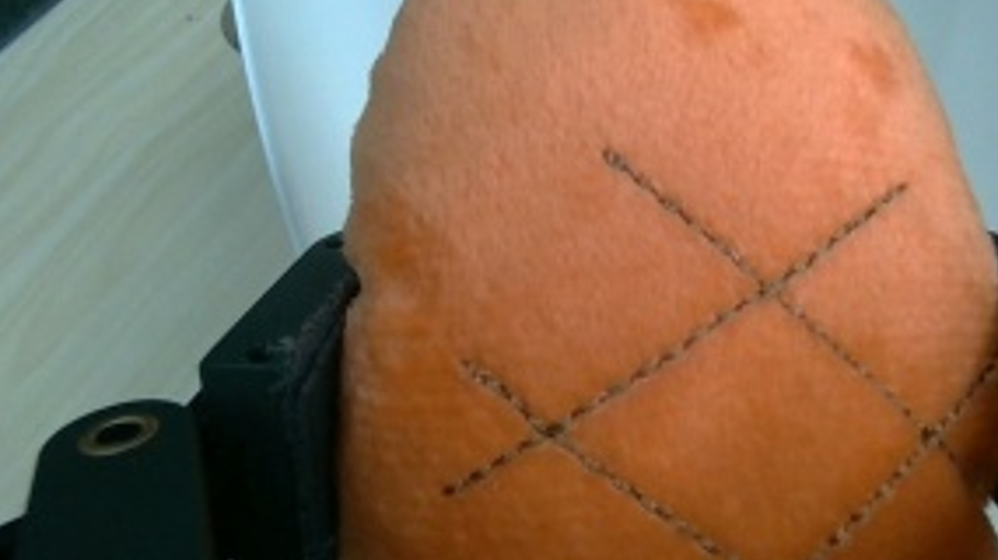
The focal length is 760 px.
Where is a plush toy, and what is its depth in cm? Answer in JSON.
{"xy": [681, 376], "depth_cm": 6.6}
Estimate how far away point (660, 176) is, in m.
0.067
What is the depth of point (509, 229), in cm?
6.8
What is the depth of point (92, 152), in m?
0.316
